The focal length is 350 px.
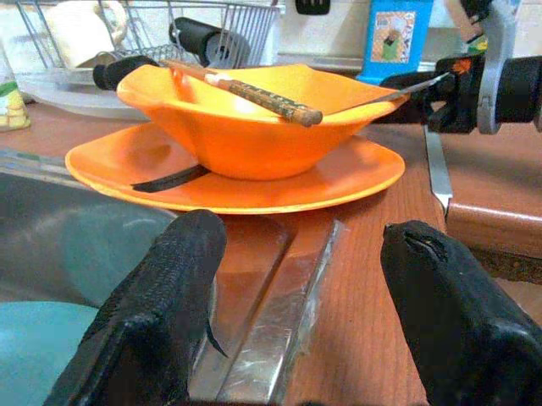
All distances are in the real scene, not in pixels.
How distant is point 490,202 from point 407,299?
210 millimetres

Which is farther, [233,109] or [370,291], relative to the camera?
[233,109]

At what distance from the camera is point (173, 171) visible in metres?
0.25

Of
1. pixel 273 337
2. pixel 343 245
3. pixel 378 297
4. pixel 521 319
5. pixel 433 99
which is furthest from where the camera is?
pixel 433 99

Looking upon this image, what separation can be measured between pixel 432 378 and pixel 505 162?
0.30m

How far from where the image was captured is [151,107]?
17.8cm

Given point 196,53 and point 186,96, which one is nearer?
point 186,96

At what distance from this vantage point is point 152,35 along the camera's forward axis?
697mm

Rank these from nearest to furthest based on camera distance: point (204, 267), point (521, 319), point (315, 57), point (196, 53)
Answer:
point (521, 319), point (204, 267), point (196, 53), point (315, 57)

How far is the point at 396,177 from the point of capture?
22.3 cm

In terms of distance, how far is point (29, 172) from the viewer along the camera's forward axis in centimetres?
26.6

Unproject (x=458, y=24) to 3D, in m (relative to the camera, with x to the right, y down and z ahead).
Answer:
(0.133, -0.131, 0.246)

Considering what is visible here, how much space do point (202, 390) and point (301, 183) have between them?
0.15 m

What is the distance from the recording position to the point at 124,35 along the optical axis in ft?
1.53

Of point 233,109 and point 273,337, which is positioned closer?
point 273,337

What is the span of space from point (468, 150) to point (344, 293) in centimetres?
24.6

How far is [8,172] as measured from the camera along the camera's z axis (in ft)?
0.88

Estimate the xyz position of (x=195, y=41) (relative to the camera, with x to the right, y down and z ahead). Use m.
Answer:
(-0.128, -0.267, 0.551)

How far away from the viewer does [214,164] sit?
21.9 centimetres

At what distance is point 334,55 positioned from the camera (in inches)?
29.58

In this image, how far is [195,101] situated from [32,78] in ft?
1.03

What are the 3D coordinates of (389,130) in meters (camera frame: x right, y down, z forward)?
(0.125, -0.082, 0.374)

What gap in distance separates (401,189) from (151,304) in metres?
0.23
